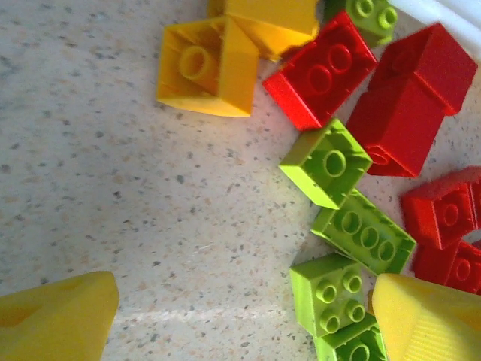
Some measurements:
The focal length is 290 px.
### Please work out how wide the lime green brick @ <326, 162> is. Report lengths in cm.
3.7cm

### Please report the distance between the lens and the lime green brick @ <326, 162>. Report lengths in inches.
5.6in

